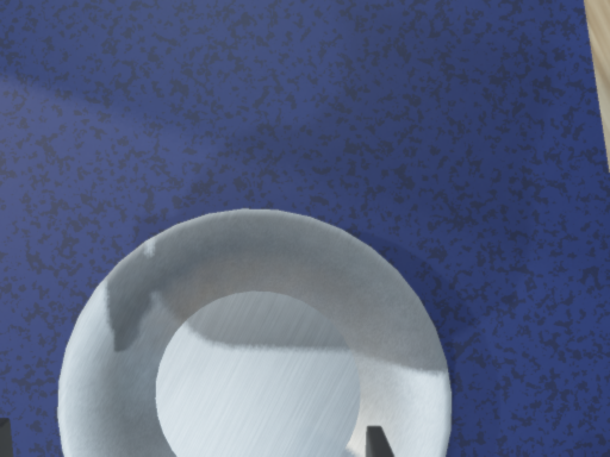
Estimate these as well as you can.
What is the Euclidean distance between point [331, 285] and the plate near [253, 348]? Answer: 42 millimeters.
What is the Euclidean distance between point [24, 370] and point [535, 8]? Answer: 260 millimeters.
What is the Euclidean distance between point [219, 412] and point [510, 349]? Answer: 121 millimeters.
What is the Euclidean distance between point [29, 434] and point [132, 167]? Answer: 120 millimeters.
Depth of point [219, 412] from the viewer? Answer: 206 millimeters.
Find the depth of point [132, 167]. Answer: 212 millimeters.
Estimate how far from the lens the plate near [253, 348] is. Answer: 206 millimeters.
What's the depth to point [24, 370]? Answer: 212 millimeters.
